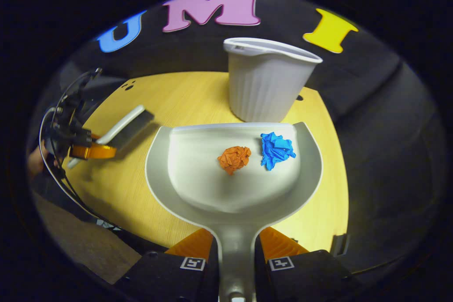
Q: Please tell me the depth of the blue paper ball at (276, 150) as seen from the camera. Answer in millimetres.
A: Roughly 177 mm.
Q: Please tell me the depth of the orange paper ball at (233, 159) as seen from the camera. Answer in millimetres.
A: Roughly 182 mm.
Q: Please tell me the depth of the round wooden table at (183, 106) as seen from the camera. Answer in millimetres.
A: Roughly 335 mm.
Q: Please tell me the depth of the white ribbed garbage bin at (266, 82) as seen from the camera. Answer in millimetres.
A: Roughly 193 mm.
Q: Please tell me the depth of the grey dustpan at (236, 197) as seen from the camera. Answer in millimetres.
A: Roughly 166 mm.
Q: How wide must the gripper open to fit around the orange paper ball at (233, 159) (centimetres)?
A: I'd put it at 4.6 cm.
